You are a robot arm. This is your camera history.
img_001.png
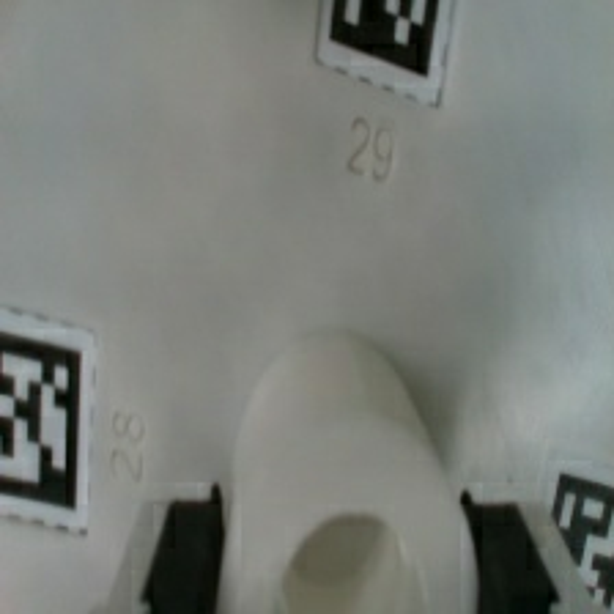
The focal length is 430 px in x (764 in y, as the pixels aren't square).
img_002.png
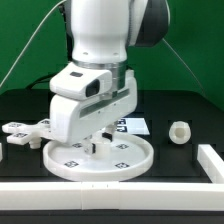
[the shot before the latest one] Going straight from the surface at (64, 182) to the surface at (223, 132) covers 3.5 centimetres.
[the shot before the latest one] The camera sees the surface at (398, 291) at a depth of 8.9 centimetres.
